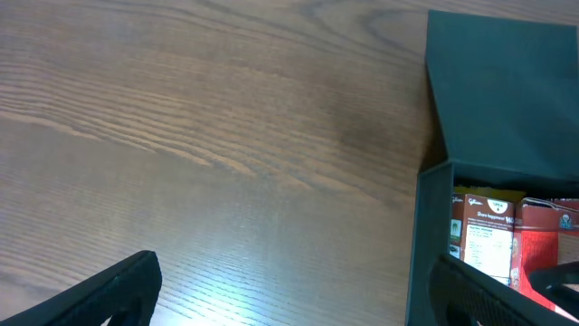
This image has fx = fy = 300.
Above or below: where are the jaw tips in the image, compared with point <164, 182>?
Below
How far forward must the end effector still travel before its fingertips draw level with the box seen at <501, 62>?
About 13.5in
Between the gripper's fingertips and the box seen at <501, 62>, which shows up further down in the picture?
The gripper's fingertips
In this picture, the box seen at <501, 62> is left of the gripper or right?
Right
